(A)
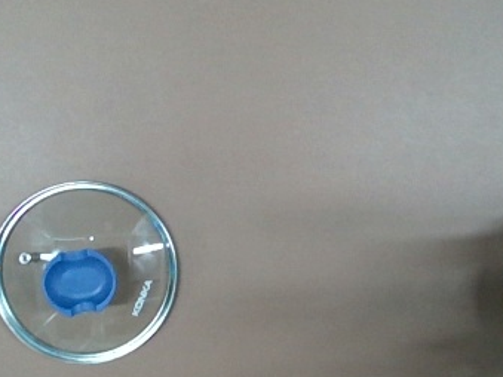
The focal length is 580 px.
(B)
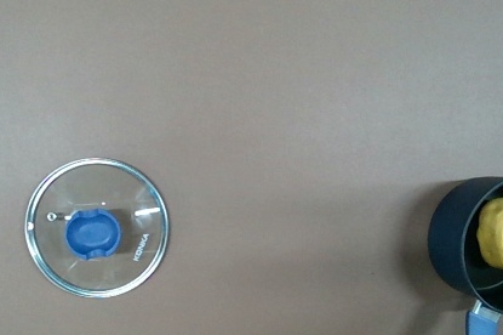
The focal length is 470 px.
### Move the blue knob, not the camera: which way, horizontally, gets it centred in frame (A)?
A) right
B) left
A

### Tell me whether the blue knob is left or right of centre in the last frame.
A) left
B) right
A

